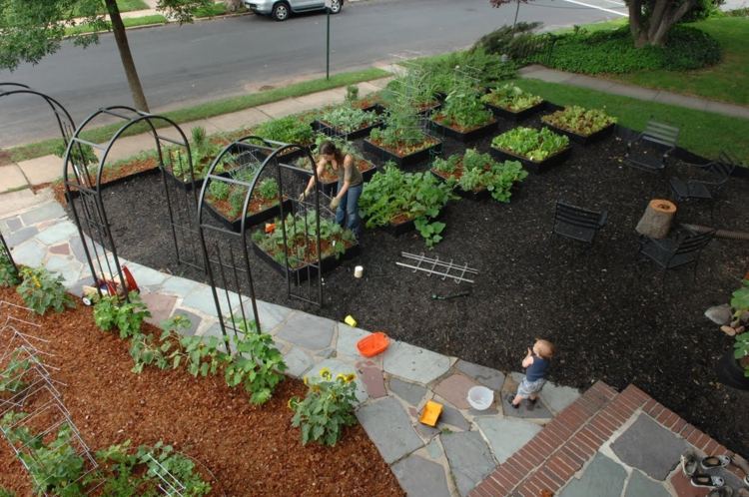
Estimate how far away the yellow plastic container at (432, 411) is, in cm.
465.6
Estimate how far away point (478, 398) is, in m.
4.836
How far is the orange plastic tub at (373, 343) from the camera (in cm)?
541.4
